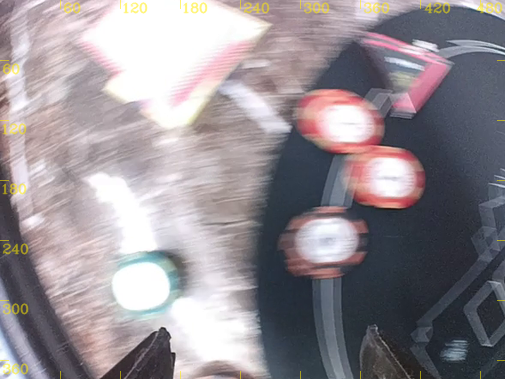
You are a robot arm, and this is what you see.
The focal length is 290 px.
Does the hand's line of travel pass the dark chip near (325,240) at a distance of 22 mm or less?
Nope.

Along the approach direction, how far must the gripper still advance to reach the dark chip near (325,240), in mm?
Something like 78 mm.

